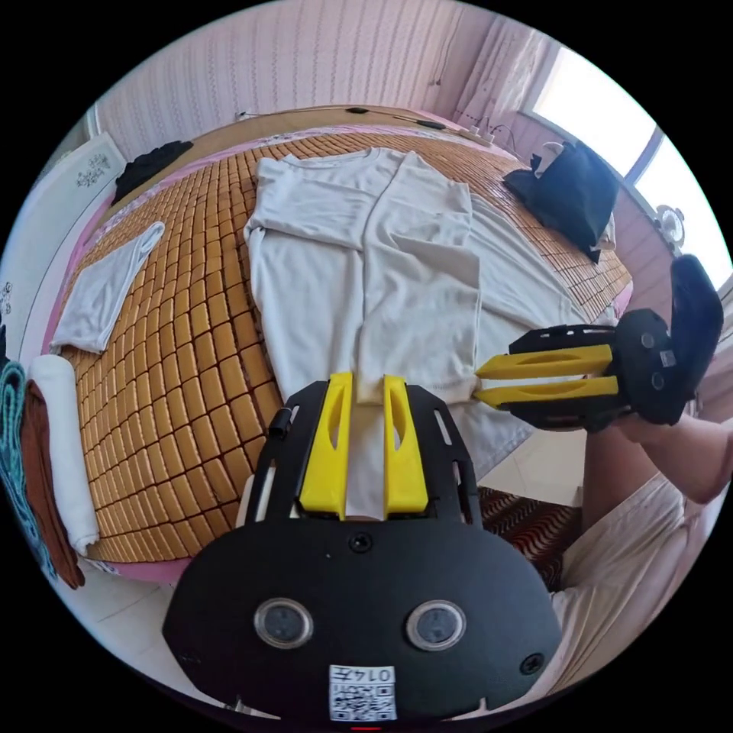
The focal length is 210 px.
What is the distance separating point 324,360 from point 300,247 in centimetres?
14.7

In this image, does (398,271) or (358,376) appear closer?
(358,376)

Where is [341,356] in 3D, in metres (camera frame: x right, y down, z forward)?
(-0.024, -0.016, 0.186)

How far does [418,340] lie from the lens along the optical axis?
204mm

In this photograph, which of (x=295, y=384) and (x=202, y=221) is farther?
(x=202, y=221)

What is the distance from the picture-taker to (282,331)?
0.605 ft

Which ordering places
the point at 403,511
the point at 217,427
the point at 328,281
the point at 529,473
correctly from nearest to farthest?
the point at 403,511, the point at 217,427, the point at 328,281, the point at 529,473

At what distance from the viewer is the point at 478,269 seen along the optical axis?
0.783ft

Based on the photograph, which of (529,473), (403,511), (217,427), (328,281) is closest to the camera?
(403,511)

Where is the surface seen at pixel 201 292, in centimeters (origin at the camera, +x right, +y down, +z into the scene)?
(-19.5, -9.5, 19.3)

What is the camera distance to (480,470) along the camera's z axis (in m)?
0.185

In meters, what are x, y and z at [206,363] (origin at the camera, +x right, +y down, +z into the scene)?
(-0.159, -0.010, 0.175)

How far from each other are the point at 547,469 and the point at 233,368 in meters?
1.175

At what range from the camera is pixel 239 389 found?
0.172m

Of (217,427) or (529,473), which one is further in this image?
(529,473)

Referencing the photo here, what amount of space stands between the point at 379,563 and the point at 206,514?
0.196 meters

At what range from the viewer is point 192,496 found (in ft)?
0.455

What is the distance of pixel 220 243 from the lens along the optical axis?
22.5 cm

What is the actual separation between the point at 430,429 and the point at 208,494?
198 mm

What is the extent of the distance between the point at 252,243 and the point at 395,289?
7.18 inches

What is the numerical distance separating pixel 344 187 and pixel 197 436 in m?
0.405

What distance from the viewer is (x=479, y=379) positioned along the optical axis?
19.0 cm

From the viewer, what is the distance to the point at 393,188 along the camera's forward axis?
292mm
